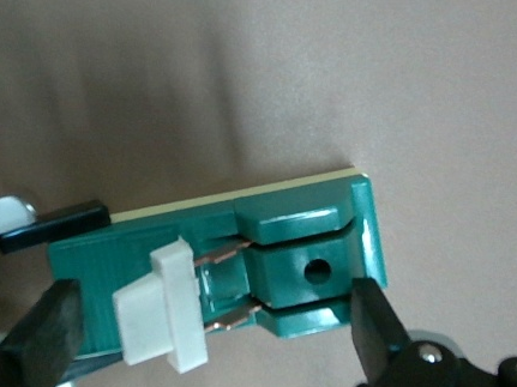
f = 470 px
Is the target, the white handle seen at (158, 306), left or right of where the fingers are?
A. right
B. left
B. left
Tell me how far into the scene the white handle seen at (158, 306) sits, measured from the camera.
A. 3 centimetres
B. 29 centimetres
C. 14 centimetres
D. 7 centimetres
C. 14 centimetres
